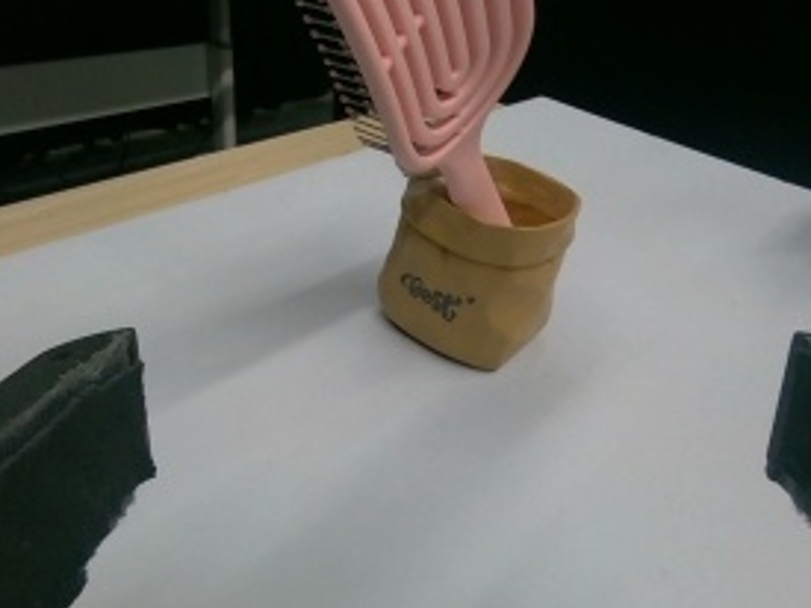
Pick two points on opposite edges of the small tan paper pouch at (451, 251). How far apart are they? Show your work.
True size ≈ 7.3 cm
Edge pixels: (397, 235), (552, 283)
Size in the image = √((552 - 397)² + (283 - 235)²) = 162 px
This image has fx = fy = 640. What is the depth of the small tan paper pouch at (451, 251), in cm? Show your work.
Distance = focal length × true size / size in the image = 640 × 7.3 / 162 = 28.8 cm
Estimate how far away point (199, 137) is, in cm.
214.1
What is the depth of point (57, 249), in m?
0.35
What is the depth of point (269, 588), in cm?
20.5
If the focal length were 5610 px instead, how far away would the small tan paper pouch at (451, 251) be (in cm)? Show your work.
Distance = focal length × true size / size in the image = 5610 × 7.3 / 162 = 252.8 cm
